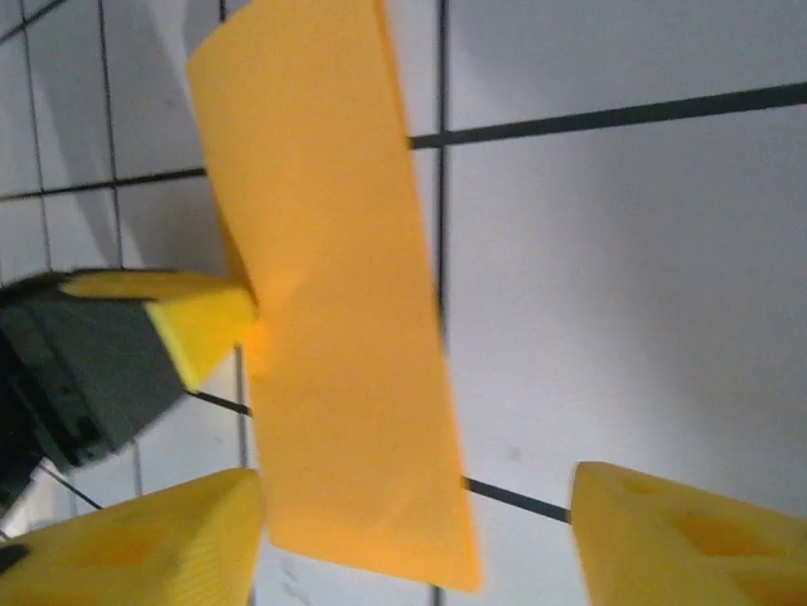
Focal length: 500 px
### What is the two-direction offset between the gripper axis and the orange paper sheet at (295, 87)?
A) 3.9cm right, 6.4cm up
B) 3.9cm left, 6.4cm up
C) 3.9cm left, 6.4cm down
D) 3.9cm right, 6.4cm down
B) 3.9cm left, 6.4cm up

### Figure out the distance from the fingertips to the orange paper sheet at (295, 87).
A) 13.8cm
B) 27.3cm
A) 13.8cm

